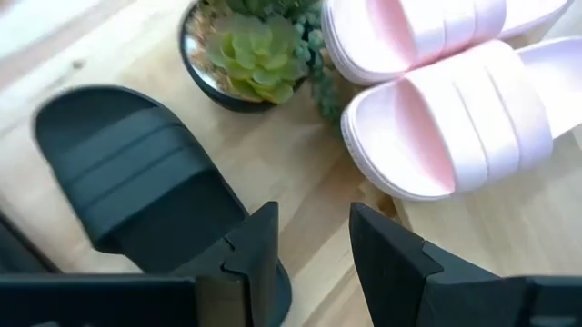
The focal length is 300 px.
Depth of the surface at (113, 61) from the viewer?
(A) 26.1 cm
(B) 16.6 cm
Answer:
A
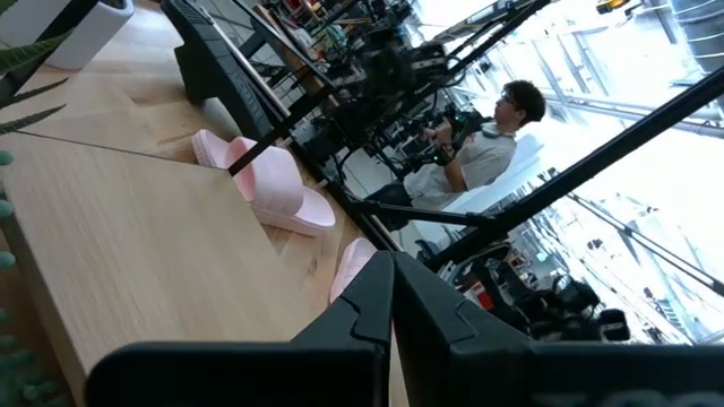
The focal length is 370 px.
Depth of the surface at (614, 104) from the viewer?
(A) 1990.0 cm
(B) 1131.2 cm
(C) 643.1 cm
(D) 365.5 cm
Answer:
D
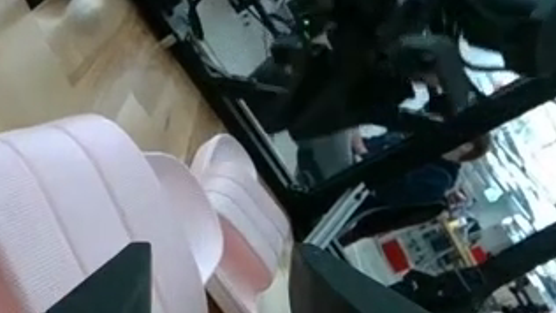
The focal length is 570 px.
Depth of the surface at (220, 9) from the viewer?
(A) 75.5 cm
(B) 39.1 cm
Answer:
A
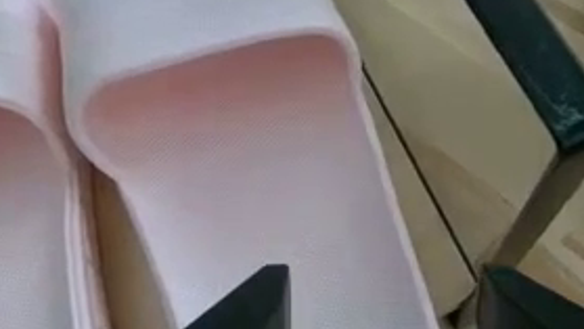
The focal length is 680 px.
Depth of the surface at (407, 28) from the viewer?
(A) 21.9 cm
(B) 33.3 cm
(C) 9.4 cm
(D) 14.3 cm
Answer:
B
